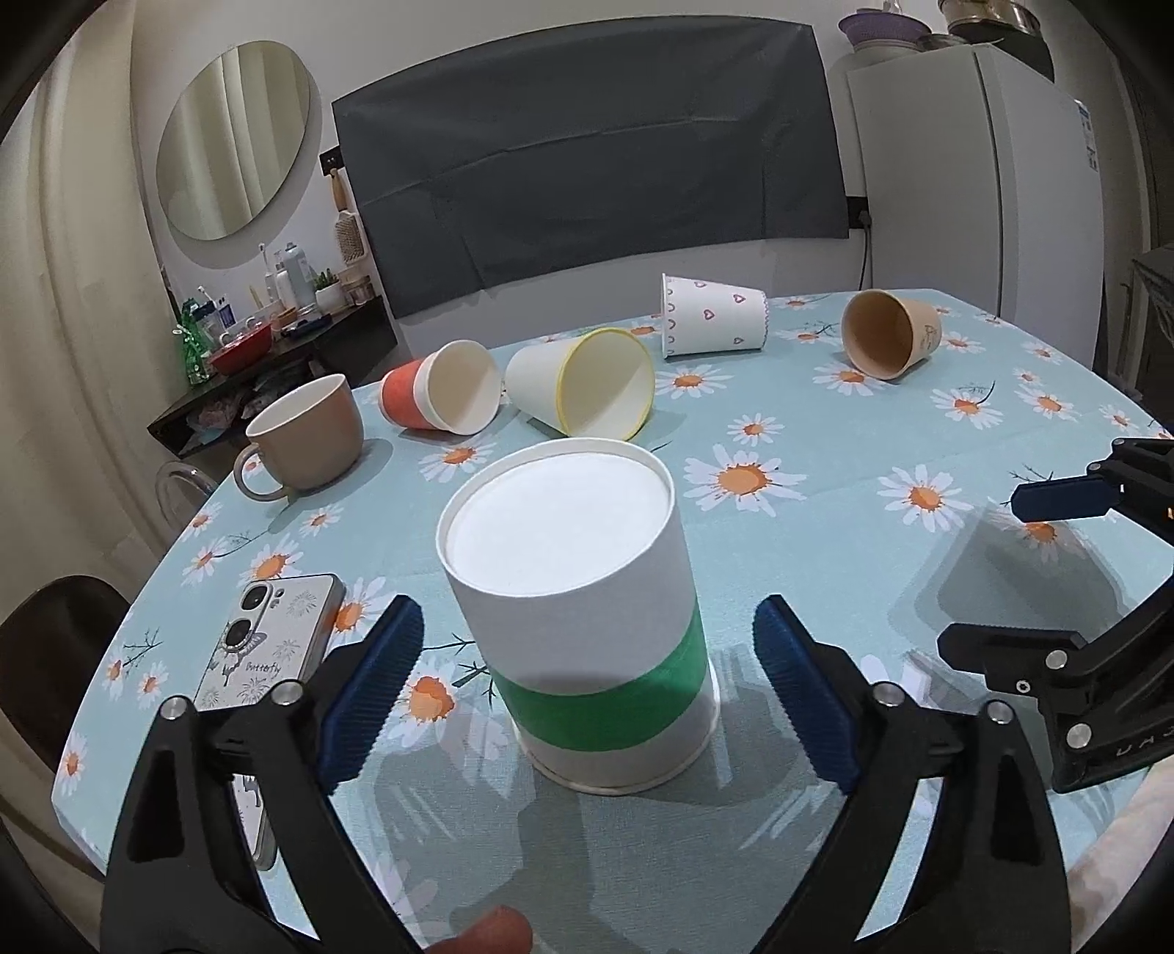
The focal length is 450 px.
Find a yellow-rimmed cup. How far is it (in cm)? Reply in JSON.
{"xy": [588, 382], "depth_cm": 27.8}
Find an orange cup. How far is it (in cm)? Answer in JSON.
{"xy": [441, 386], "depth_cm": 31.9}
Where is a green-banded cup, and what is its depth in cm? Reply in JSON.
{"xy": [588, 624], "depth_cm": 8.2}
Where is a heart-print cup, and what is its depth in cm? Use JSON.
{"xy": [712, 316], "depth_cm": 34.9}
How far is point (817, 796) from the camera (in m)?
0.100
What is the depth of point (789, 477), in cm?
22.8
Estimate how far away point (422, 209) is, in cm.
85.6
